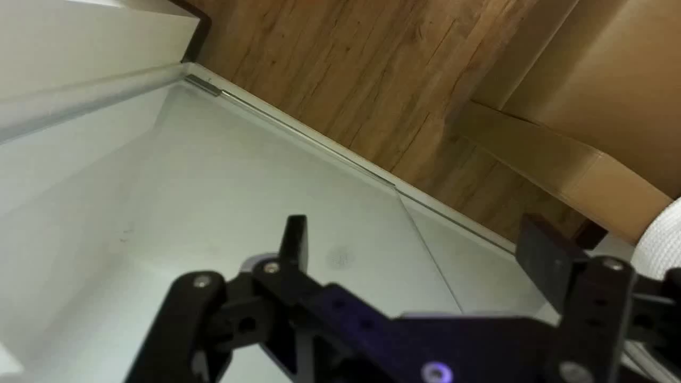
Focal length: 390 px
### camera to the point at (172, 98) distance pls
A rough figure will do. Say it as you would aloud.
nine hundred forty-five millimetres

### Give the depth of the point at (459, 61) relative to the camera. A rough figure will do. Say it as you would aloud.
one thousand one hundred thirty-one millimetres

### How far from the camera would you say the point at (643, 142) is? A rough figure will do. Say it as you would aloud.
eight hundred sixteen millimetres

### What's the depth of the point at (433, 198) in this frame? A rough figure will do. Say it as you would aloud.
one thousand three hundred nine millimetres

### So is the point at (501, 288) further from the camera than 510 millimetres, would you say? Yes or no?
yes

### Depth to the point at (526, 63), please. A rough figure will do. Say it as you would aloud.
eight hundred eighty-eight millimetres

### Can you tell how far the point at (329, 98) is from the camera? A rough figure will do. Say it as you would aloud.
one thousand one hundred sixty-five millimetres

